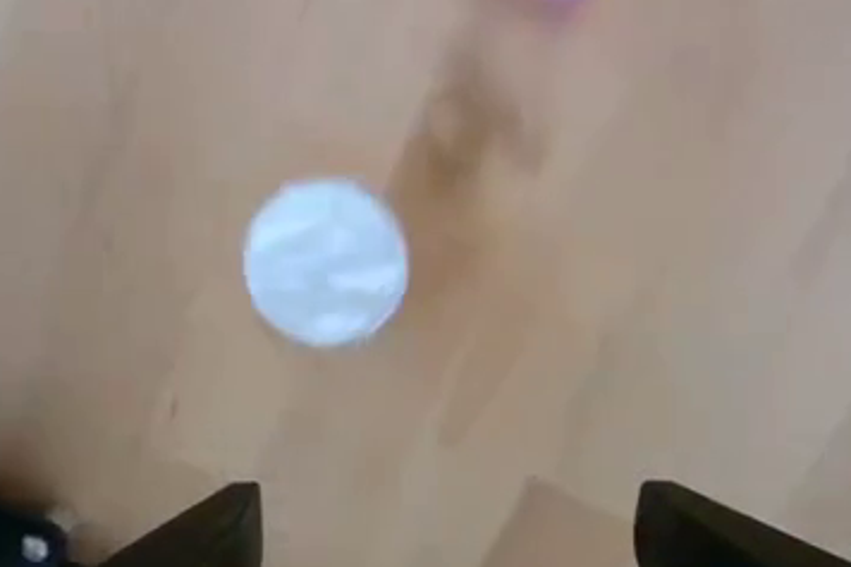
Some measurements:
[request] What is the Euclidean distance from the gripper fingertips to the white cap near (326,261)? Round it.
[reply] Looks like 12 centimeters.
